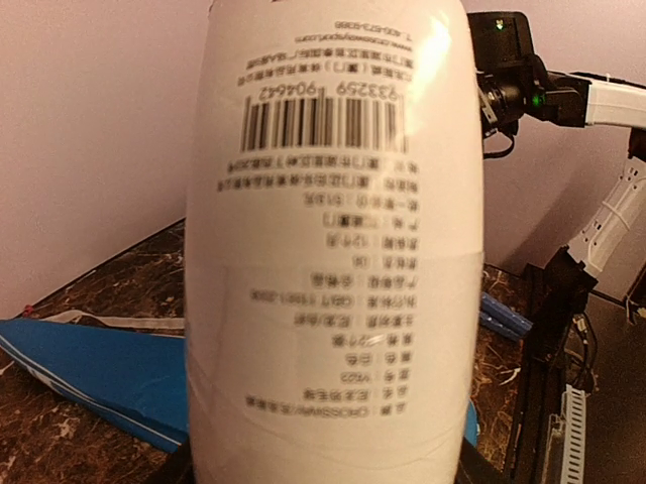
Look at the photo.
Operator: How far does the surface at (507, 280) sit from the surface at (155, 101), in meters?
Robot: 0.784 m
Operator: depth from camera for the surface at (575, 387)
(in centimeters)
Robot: 40.7 cm
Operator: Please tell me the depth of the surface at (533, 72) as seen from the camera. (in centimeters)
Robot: 27.3 cm
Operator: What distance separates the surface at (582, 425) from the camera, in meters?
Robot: 0.347 m
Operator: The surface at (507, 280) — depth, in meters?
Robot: 0.636 m
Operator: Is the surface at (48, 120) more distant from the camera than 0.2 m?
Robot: yes
